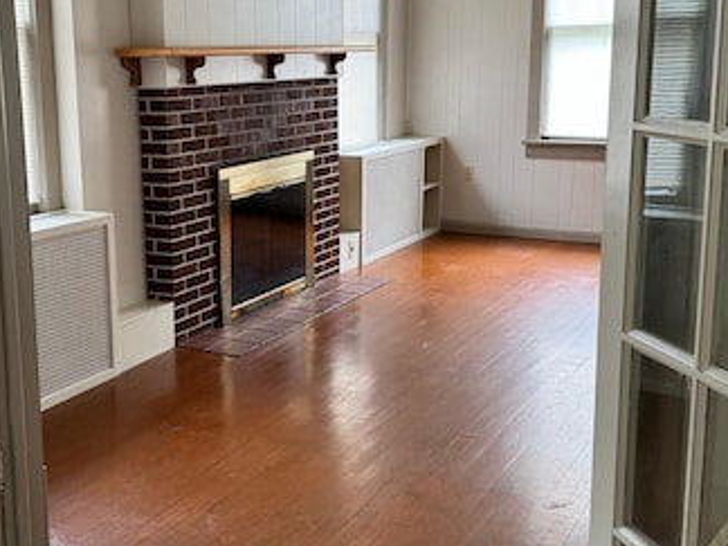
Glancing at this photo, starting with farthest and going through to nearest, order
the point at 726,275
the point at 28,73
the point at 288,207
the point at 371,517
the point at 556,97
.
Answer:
the point at 556,97 > the point at 288,207 > the point at 28,73 > the point at 371,517 > the point at 726,275

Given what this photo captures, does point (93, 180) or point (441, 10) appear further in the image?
point (441, 10)

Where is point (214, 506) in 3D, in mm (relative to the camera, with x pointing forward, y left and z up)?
(3075, 465, -723)

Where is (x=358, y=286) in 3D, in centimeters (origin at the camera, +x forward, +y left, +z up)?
(593, 4, -8)

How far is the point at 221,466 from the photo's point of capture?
11.1 feet

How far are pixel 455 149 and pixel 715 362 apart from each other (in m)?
6.09

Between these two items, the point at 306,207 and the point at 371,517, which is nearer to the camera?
the point at 371,517

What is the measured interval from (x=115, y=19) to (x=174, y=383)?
161 cm

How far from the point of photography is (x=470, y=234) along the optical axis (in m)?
7.63

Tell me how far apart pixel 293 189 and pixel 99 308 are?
1.70m

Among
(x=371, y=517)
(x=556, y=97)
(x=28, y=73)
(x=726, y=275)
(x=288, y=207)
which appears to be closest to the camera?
(x=726, y=275)

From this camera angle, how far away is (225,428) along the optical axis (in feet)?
12.2

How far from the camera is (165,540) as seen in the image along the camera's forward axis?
285cm

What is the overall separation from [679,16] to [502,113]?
19.1ft

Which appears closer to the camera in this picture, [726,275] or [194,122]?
[726,275]

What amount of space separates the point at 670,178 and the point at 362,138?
547 cm

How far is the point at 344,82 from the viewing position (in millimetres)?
6688

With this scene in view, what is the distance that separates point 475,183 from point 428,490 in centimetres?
459

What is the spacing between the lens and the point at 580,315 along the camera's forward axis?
5403 mm

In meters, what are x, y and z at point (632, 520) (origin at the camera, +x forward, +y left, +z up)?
(1.81, -0.47, -0.43)

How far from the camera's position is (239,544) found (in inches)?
112

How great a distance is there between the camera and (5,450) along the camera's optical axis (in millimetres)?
2573

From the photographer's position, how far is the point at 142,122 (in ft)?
14.7
